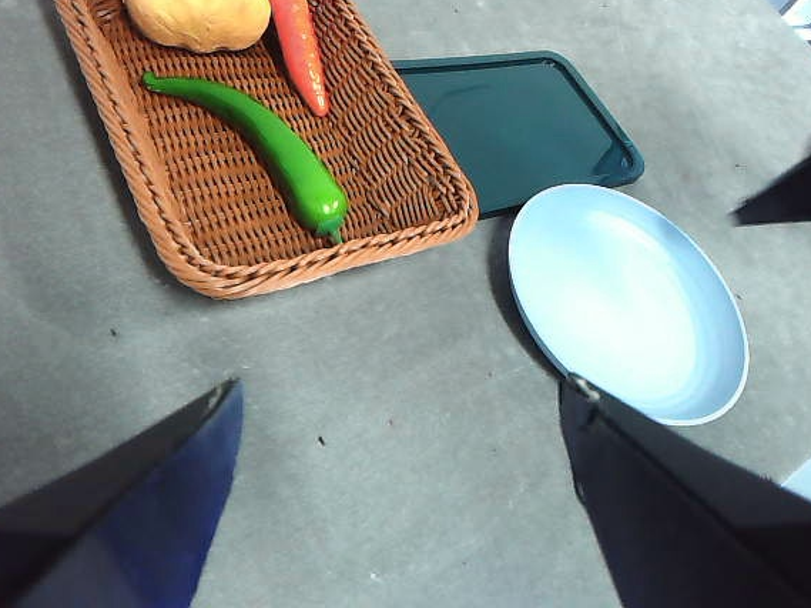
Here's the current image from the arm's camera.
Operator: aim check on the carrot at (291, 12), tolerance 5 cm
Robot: No
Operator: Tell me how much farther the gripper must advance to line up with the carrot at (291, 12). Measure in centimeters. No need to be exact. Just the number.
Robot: 37
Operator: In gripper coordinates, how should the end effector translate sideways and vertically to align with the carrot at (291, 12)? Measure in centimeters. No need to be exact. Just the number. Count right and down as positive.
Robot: [-8, -8]
